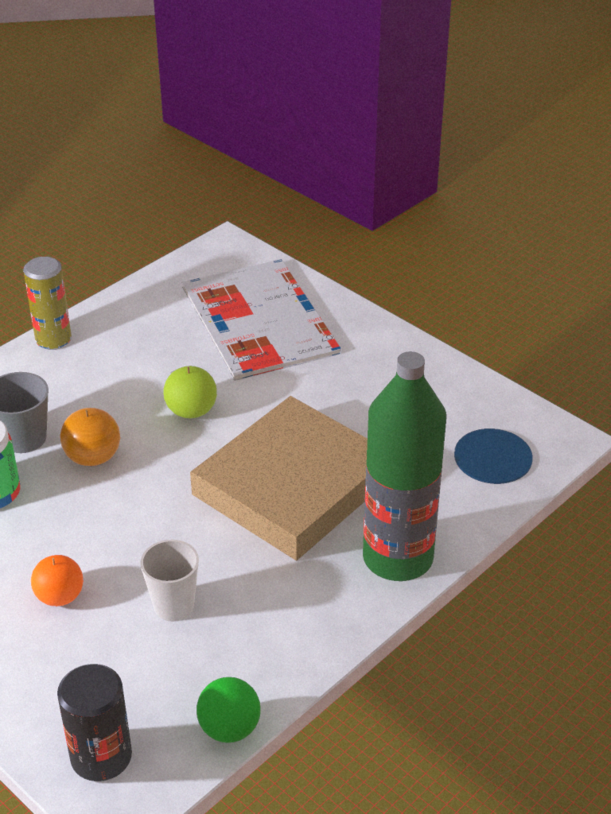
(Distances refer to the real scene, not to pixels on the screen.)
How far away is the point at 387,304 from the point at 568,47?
1431 millimetres

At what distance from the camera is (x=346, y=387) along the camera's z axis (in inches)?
75.67

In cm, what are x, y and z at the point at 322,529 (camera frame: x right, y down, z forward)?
(2.1, 15.3, 169.1)

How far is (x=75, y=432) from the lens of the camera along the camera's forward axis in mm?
1756

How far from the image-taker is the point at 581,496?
2.682 metres

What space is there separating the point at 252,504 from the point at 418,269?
1671mm

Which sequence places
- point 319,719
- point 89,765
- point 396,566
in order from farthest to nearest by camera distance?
point 319,719
point 396,566
point 89,765

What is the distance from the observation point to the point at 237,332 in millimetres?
2000

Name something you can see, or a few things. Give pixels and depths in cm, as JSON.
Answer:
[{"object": "book", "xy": [260, 319], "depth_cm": 202.3}, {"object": "cup", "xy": [170, 568], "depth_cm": 161.3}]

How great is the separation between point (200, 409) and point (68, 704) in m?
0.567

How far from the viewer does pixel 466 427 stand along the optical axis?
1859 mm

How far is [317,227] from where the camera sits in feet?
11.135

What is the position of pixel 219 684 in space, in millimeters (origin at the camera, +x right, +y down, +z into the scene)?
(-92, 296, 1452)

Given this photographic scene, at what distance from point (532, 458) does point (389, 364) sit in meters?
0.270

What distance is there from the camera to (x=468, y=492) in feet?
5.788

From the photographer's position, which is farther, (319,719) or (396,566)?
(319,719)

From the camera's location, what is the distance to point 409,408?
1.487 m

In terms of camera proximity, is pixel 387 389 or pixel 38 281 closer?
pixel 387 389
